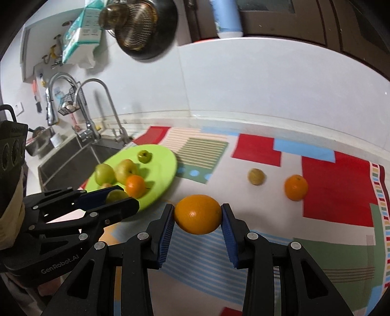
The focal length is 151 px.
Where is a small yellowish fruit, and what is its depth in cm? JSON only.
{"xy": [256, 177], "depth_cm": 23.2}
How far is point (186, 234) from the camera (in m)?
0.19
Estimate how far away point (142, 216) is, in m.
0.23
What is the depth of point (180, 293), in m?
0.13
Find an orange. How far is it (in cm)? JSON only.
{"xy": [198, 214], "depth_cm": 10.1}
